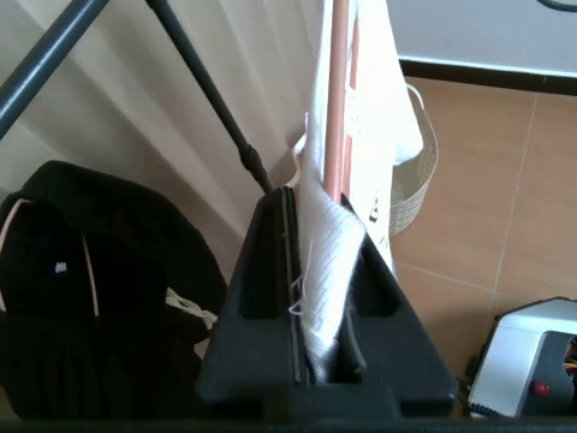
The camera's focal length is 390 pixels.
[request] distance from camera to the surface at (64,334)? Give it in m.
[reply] 0.345 m
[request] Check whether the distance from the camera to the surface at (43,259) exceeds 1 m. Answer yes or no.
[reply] no
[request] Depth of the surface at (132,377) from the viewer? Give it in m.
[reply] 0.405 m
